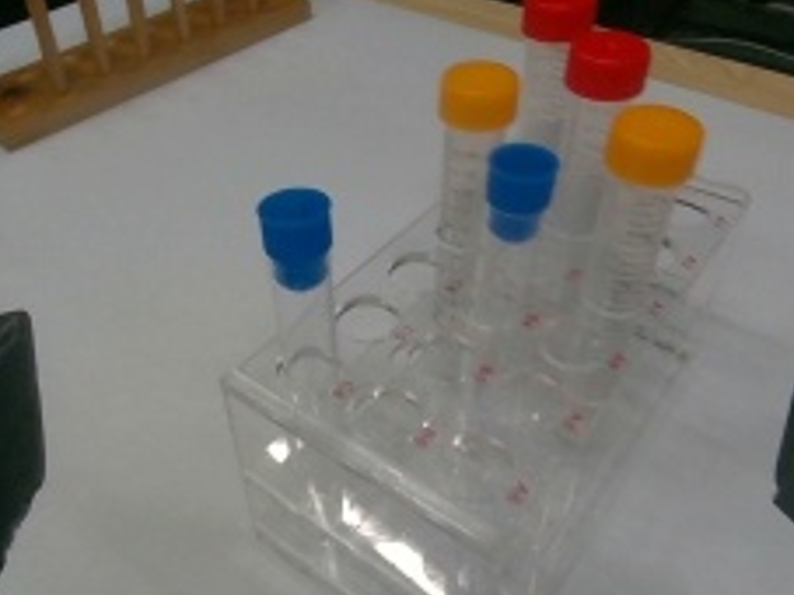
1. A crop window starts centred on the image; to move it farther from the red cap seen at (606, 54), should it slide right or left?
Left.
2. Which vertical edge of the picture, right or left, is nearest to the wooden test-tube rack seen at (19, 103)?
Left.
